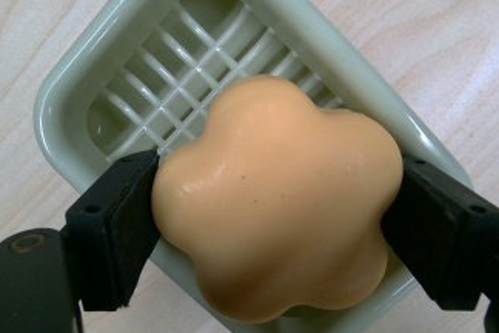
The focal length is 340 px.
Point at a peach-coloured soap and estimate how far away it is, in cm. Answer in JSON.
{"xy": [276, 188], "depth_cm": 7.0}
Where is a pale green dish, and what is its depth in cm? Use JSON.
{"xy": [170, 43], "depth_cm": 10.7}
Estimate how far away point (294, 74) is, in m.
0.115
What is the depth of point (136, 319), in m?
0.142
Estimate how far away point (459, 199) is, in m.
0.069
